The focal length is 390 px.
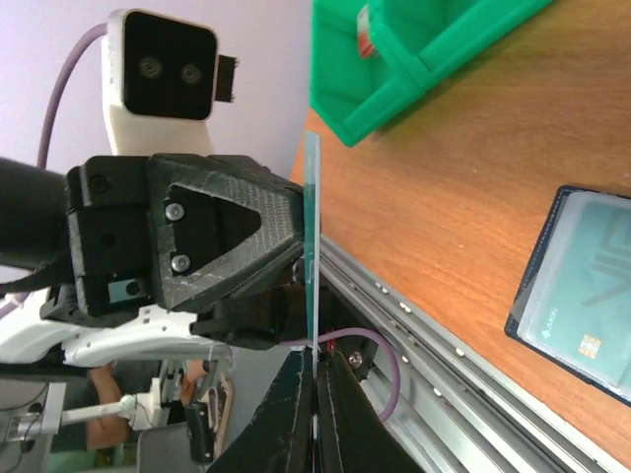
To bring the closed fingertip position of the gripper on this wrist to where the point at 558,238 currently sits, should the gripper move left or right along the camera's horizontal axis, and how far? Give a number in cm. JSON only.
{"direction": "right", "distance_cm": 14.5}

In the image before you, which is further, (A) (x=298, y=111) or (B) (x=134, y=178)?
(A) (x=298, y=111)

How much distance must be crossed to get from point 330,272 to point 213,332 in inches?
6.35

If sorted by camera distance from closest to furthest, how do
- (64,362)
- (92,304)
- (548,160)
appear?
(92,304) → (548,160) → (64,362)

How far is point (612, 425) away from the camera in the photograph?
0.203 metres

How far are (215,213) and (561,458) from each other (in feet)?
0.799

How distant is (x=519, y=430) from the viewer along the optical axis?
0.836 ft

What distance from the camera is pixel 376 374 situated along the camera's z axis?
375 millimetres

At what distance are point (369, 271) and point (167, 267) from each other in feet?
0.920

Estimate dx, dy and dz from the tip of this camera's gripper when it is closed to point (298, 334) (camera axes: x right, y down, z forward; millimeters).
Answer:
(-16, 76, 325)

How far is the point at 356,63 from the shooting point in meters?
0.451

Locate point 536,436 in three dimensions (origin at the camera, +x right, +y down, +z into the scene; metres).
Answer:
(0.141, 0.127, 0.241)

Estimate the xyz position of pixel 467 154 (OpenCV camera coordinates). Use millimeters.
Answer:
(127, -65, 316)

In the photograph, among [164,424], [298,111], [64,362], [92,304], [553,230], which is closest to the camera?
[92,304]

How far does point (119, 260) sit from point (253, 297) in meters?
0.221

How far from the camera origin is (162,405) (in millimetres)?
1229

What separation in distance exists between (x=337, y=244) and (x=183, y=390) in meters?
0.752

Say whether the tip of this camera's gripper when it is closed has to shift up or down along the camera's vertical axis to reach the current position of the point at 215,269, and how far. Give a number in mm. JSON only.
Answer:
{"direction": "up", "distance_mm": 21}

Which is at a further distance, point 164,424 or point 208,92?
point 164,424

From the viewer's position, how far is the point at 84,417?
1.053m

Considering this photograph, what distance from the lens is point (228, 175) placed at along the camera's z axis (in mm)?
137

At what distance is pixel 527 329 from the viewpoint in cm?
23.2

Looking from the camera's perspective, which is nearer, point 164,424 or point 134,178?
point 134,178

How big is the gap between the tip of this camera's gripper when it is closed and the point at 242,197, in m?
0.065

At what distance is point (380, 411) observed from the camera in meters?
0.356

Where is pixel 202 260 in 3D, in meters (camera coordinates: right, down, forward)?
(-0.046, 0.011, 0.162)

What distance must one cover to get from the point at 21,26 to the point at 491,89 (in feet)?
1.881
